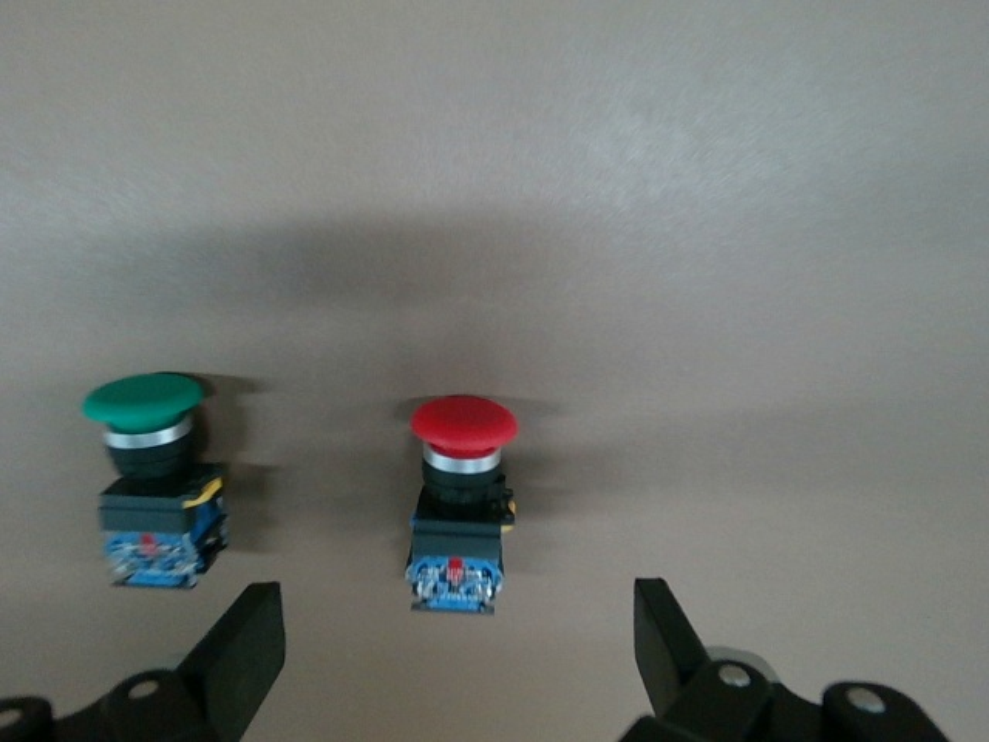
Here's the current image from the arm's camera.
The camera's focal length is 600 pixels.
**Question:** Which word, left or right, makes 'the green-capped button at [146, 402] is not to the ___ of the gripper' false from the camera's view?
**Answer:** Left.

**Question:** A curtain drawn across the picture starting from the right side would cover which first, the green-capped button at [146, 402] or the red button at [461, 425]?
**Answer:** The red button.

